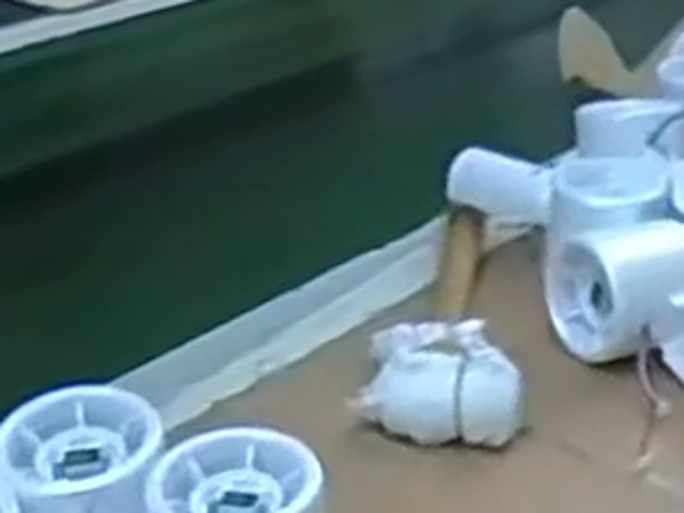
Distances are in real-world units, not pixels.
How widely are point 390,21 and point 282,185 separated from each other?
0.293m

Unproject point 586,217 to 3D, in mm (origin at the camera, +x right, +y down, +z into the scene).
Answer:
(119, -19, 724)

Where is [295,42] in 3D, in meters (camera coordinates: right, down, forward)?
(-0.052, -0.245, 1.711)

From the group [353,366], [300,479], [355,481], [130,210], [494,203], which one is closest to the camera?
[300,479]

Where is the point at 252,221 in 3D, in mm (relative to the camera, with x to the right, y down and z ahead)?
(-103, -40, 1736)

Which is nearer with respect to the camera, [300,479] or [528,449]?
[300,479]

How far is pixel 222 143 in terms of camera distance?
1.742 meters

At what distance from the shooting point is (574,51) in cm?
100.9

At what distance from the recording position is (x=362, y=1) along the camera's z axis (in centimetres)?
187.6

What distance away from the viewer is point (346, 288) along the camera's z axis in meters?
0.791

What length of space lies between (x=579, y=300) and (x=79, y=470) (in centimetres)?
26.2

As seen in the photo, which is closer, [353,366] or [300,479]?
[300,479]

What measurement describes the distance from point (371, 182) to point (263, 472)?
1295 millimetres

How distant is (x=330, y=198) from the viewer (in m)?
1.778

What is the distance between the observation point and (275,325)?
0.772 m

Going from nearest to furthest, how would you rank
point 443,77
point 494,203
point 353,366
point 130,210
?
point 353,366
point 494,203
point 130,210
point 443,77

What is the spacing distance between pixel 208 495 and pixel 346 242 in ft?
4.187

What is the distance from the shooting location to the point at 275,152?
1.764 metres

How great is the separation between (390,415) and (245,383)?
0.277 feet

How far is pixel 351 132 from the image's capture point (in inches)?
70.75

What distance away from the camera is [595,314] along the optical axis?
685 mm

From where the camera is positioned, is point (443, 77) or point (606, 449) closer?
point (606, 449)

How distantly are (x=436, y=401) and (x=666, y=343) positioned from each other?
11.9 centimetres
